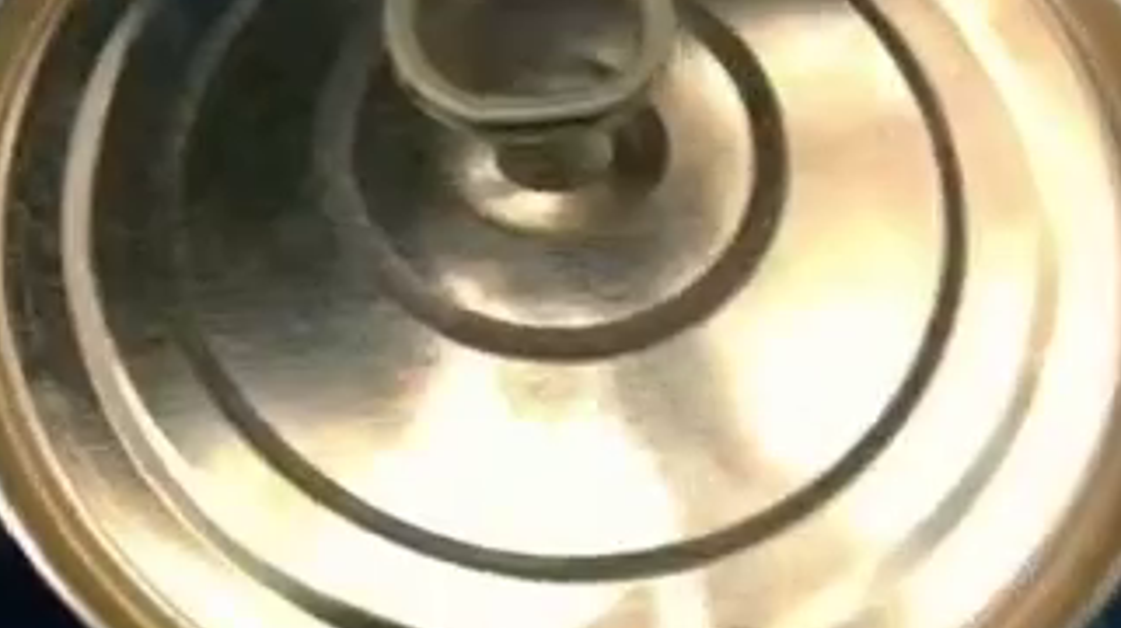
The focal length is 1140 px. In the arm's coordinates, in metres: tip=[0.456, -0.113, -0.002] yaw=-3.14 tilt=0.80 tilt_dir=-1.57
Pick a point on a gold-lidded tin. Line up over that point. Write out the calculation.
Gold-lidded tin: pixel (574, 287)
Where the gripper would land: (544, 477)
Gap right in the picture ≈ -0.001 m
Gap up in the picture ≈ 0.002 m
Picture right, in the arm's axes = (cos(yaw), sin(yaw)) = (cos(-3.14), sin(-3.14)) = (-1.000, -0.002)
Picture up, in the arm's axes = (-sin(yaw), cos(yaw)) = (0.002, -1.000)
Move = gap right × picture right + gap up × picture up = -0.001 × (-1.000, -0.002) + 0.002 × (0.002, -1.000) = (0.001, -0.002) m
Target = tip + move = (0.456, -0.113) + (0.001, -0.002) = (0.457, -0.115) m
Distance to move = √(0.001² + (-0.002)²) = 0.002 m
Lined up to begin with (within 0.02 m)? 0.002 < 0.02, so yes
